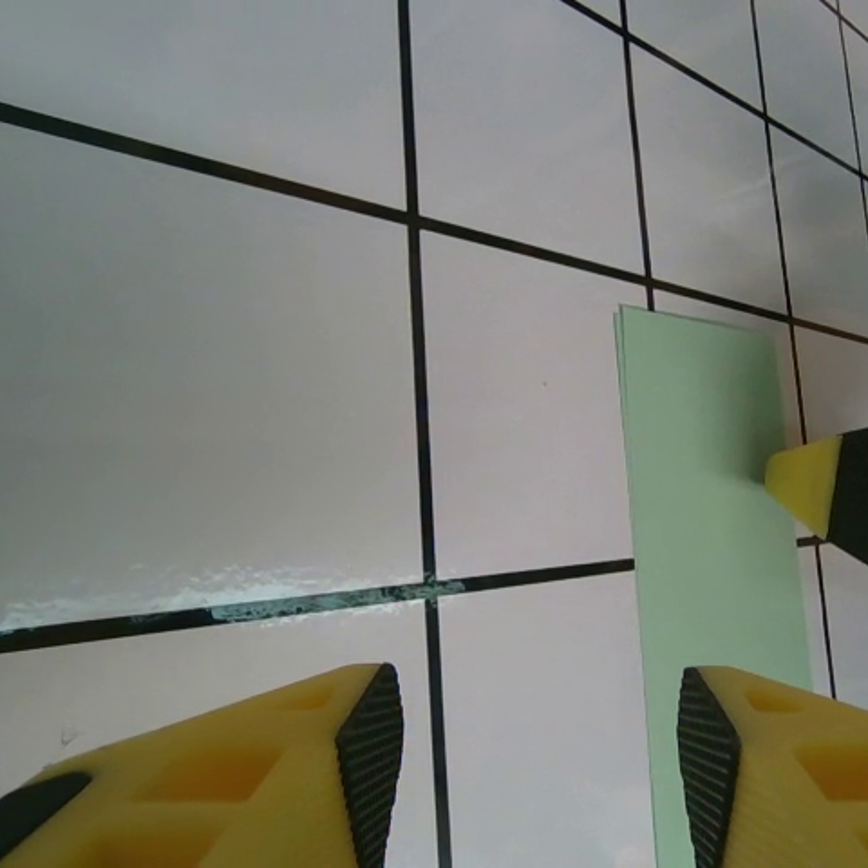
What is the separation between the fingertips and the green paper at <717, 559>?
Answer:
18.5 cm from the fingertips.
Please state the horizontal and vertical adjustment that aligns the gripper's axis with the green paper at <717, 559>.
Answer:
Move 6.7 cm right and 8.6 cm down.
